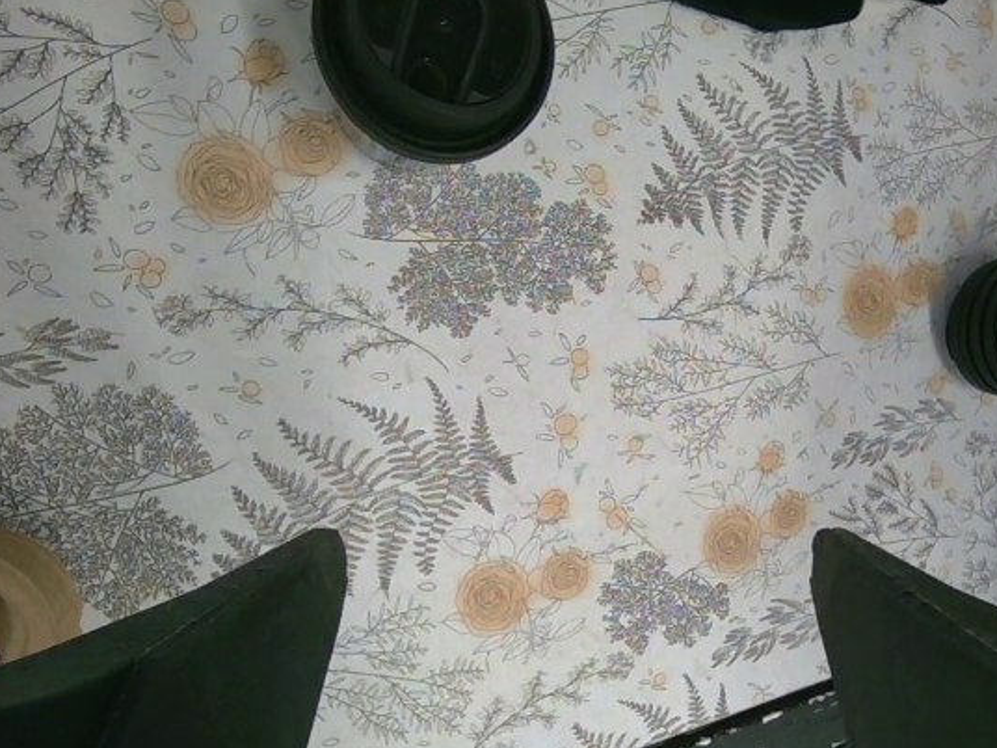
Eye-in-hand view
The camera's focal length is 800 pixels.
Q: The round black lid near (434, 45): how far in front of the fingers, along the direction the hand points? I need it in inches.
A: 8
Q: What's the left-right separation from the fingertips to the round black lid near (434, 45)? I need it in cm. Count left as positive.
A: +6
